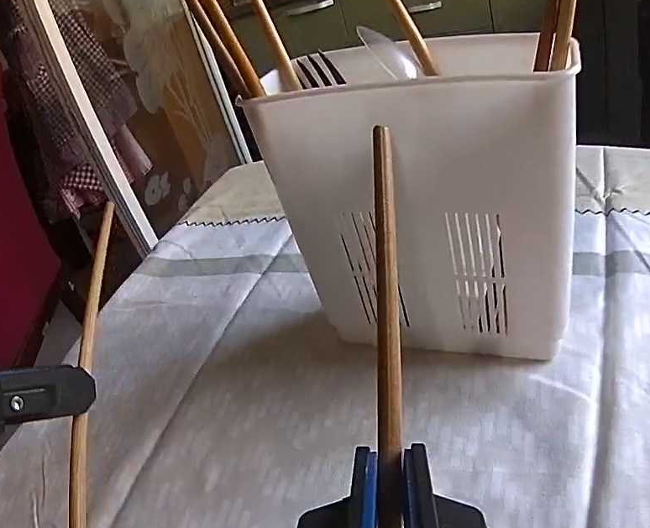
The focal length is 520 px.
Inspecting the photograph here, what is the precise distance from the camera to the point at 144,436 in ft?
0.978

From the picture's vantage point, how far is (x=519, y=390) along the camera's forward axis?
24.6cm

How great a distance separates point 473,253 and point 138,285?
31.5 cm

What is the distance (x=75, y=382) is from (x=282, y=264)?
22.7 cm

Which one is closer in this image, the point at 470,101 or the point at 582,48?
the point at 470,101

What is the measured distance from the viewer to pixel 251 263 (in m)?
0.412

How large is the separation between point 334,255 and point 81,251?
217.5cm

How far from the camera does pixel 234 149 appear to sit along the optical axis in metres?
1.706

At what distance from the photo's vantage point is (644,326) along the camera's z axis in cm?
25.2

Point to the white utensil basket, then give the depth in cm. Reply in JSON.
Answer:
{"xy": [437, 225], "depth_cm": 22.4}

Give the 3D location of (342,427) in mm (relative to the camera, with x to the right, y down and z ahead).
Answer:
(8, 85, 262)

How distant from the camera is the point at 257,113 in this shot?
0.718 feet

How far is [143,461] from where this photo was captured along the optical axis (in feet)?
0.924

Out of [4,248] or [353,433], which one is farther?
[4,248]

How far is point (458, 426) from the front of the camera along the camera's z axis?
0.794ft

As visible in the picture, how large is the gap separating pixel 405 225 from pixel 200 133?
130.7 centimetres

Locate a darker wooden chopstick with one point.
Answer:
[386, 292]

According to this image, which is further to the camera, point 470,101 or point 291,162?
point 291,162

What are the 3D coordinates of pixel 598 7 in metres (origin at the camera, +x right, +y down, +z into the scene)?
(0.873, -0.904, 1.415)
